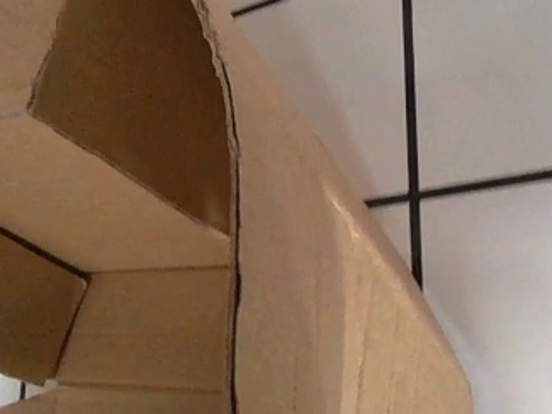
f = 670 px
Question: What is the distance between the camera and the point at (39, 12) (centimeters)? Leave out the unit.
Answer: 10.8

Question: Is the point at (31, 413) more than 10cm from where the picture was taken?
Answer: yes

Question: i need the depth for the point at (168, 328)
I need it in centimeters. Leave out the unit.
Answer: 22.5

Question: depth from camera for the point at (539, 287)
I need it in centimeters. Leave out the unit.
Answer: 20.4

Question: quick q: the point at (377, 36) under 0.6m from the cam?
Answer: yes

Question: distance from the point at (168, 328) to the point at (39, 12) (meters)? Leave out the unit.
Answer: 0.137

